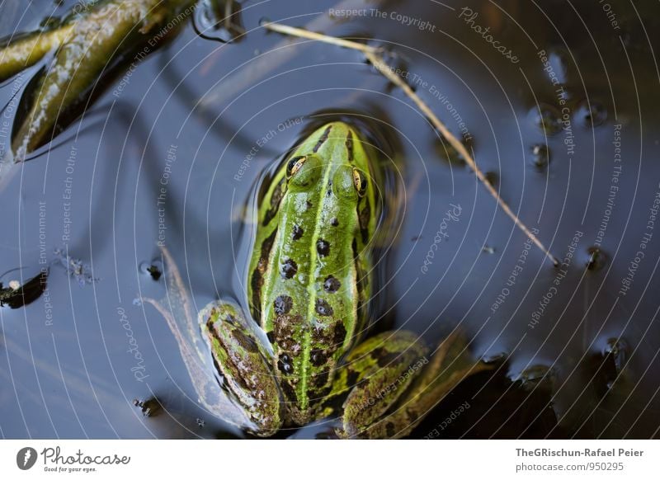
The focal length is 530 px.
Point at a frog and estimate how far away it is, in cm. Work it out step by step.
Pixel: (324, 307)
Edges: (302, 141), (344, 435)
Apparent size = √((344 − 302)² + (435 − 141)²) = 297 px
Real size ≈ 6.3 cm
Distance from the camera = focal length × real size / apparent size = 530 × 6.3 / 297 = 11.2 cm
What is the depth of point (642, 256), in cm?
11.8
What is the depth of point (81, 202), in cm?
11.9
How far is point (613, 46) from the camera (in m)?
0.118
